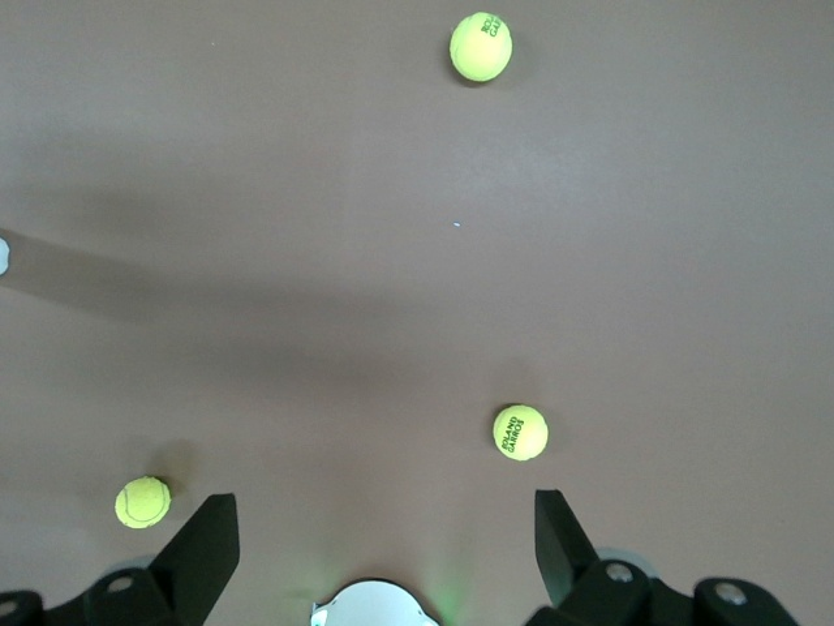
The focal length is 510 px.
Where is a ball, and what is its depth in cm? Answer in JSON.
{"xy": [482, 42], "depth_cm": 53.3}
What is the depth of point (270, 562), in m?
0.734
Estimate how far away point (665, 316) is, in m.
0.643
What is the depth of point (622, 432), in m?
0.675
